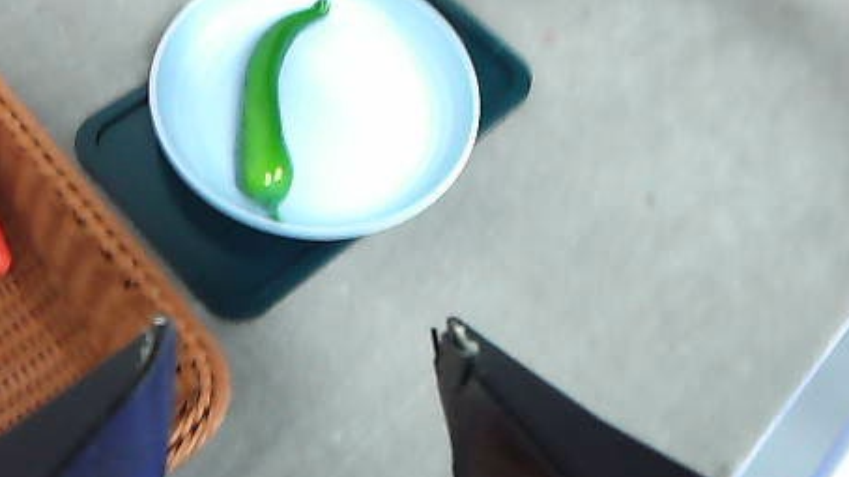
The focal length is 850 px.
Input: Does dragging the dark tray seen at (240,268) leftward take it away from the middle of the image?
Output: yes
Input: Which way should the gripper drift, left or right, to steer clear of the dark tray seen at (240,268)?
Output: right
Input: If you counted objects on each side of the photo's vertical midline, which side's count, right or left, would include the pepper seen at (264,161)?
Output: left
